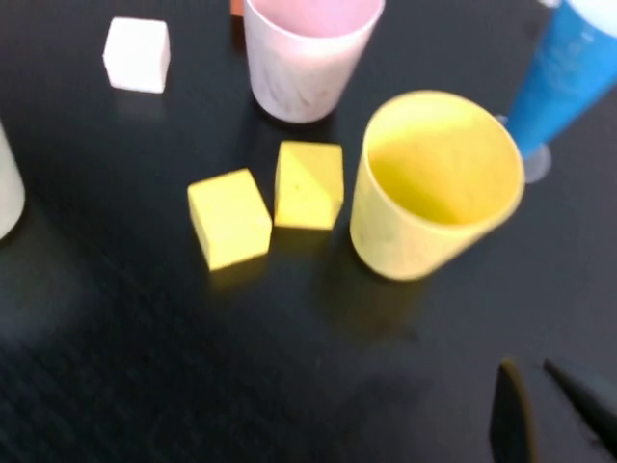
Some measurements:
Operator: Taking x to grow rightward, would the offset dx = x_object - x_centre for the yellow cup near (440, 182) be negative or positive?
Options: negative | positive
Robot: positive
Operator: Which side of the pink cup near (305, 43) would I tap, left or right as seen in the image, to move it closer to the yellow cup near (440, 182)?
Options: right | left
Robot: left
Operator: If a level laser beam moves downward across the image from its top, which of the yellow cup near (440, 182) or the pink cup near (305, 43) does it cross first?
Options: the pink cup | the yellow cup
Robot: the pink cup
